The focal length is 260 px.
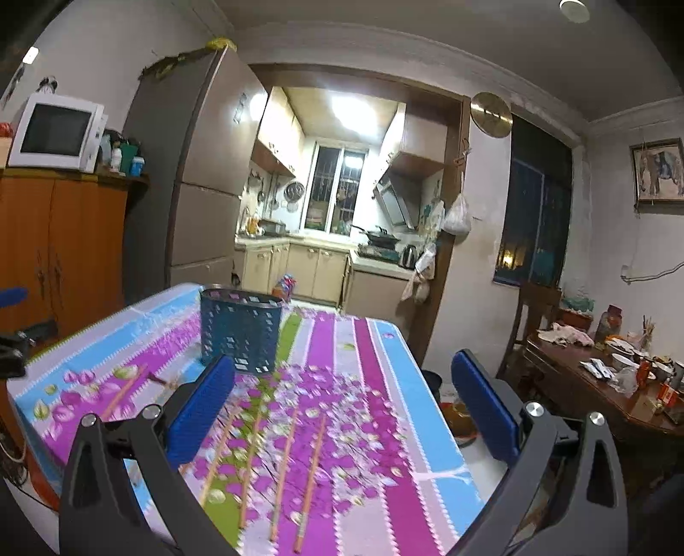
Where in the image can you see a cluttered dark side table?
(605, 388)

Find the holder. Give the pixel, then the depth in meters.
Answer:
(240, 329), 0.418 meters

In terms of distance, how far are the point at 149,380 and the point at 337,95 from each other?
271.7cm

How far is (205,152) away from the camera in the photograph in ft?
3.11

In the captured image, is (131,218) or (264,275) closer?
(131,218)

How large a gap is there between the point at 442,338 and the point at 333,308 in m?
1.91

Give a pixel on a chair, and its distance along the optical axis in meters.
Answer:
[535, 317], 1.595 meters

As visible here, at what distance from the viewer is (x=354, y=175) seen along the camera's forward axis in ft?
12.23

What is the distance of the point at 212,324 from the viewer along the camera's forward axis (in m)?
0.41

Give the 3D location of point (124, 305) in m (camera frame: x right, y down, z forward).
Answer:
(-1.091, 0.112, 0.963)

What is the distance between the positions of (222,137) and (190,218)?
1.396ft

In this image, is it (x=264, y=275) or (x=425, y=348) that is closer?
(x=425, y=348)

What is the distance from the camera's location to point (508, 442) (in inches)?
2.36

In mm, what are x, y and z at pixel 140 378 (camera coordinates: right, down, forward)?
(-347, 163, 324)

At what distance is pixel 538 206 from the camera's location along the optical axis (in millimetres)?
1586

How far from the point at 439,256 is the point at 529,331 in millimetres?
945

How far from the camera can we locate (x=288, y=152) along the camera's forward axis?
282.9 cm

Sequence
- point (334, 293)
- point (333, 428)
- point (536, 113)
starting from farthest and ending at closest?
point (334, 293) → point (536, 113) → point (333, 428)

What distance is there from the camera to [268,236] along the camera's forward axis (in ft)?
9.96

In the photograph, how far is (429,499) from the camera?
23.0cm
